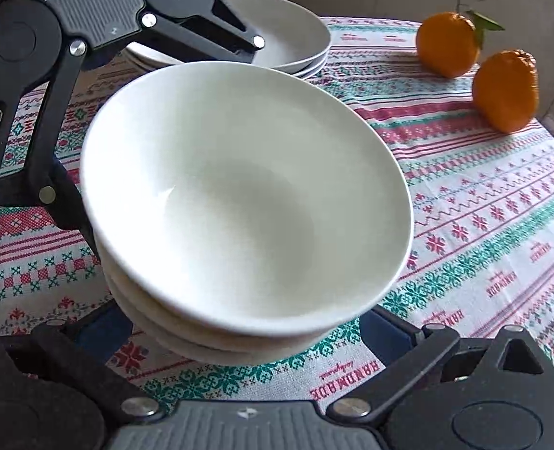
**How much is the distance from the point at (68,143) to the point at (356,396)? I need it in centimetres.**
24.9 cm

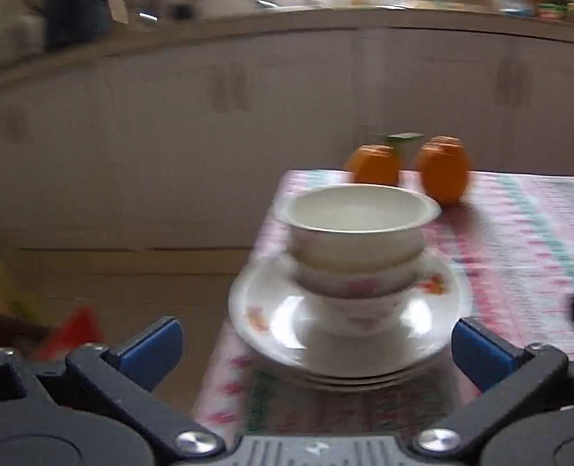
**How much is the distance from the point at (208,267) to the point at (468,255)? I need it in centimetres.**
111.9 cm

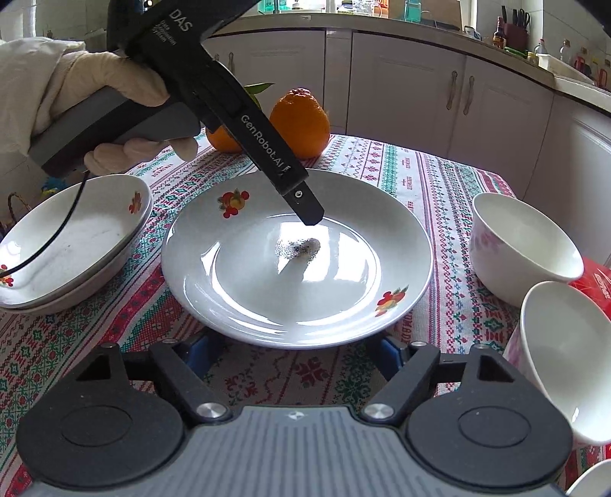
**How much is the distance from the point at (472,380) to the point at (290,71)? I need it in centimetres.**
102.5 cm

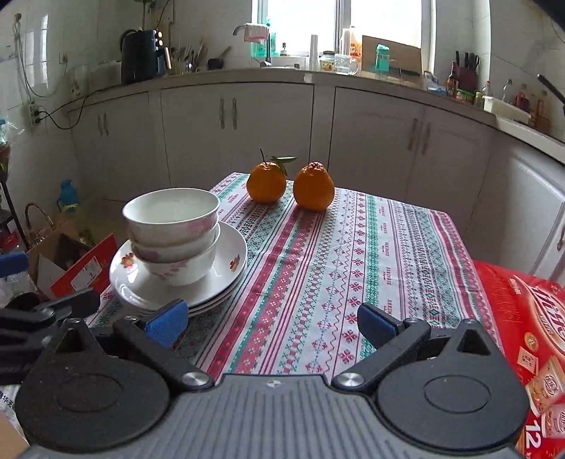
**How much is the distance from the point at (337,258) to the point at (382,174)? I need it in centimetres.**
82.8 cm

